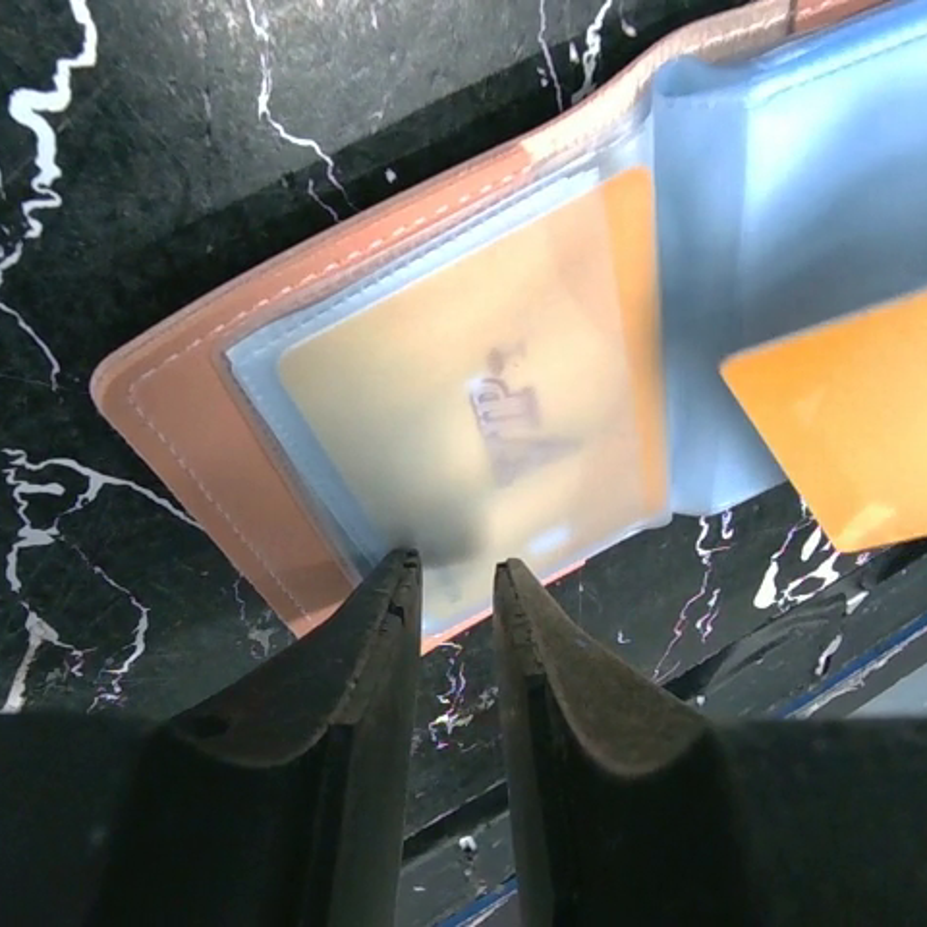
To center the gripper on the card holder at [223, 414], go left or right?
Looks like left.

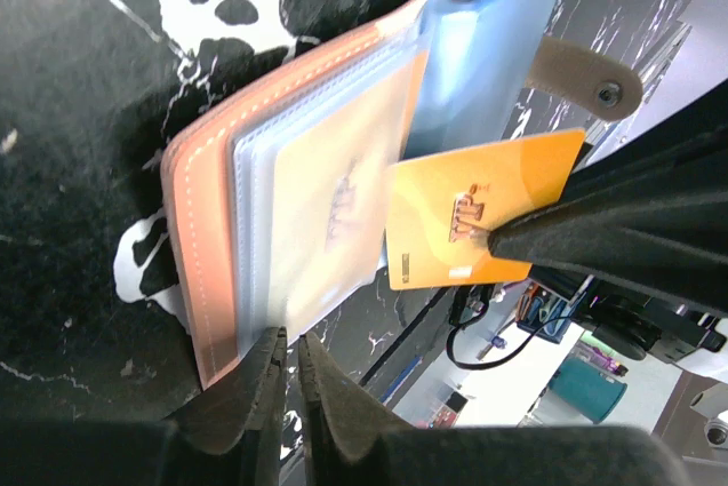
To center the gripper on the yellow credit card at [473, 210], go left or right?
Looks like right.

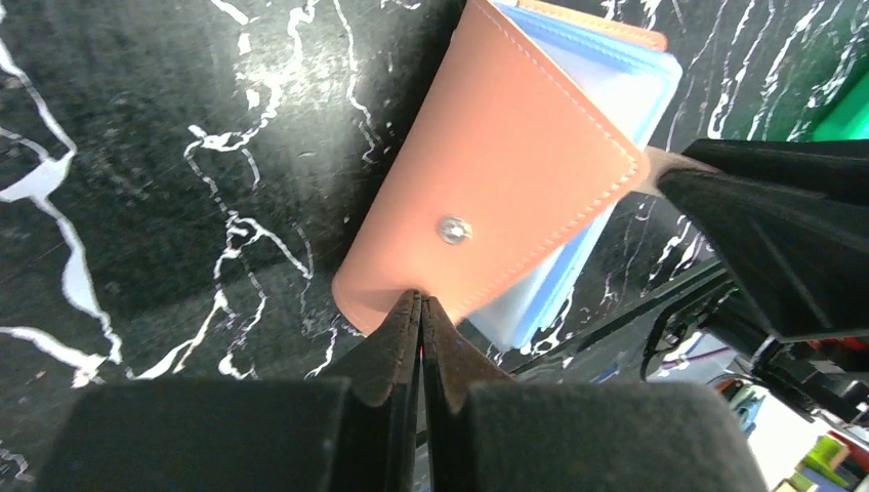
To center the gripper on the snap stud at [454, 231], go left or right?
Looks like right.

